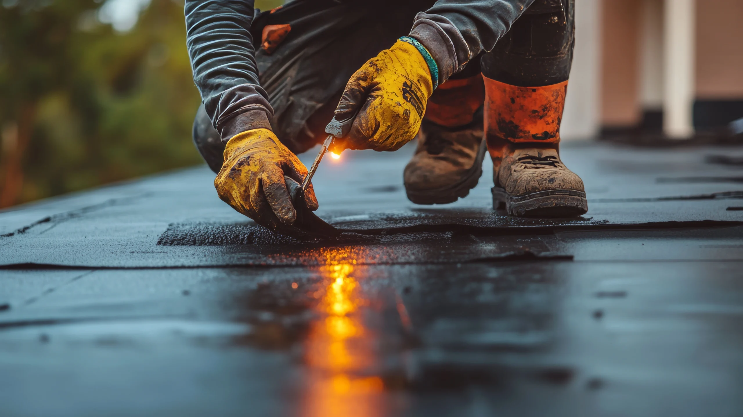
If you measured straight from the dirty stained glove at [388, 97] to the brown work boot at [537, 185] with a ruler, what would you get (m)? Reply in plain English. Straight-line distance, the dirty stained glove at [388, 97] to the brown work boot at [537, 185]: 0.39 m.
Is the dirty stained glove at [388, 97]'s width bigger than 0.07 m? Yes
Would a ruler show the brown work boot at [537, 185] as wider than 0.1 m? Yes
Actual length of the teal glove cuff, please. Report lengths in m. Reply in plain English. In the real world, the longest dimension of the teal glove cuff is about 0.09 m.
